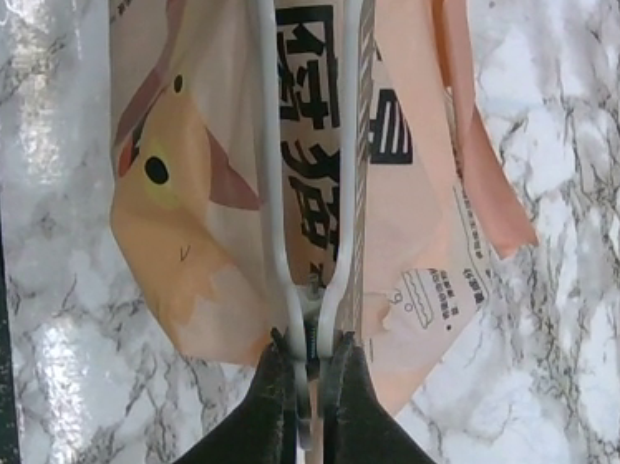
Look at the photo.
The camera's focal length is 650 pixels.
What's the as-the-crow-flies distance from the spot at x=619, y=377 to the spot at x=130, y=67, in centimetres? About 28.4 centimetres.
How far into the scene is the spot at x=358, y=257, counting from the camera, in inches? About 5.7 inches.
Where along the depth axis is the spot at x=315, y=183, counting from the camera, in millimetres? About 145 millimetres.
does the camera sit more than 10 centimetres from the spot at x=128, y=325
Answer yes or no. Yes.
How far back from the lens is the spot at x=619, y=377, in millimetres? About 336 millimetres.
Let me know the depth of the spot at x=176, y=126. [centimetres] About 18.0 centimetres.
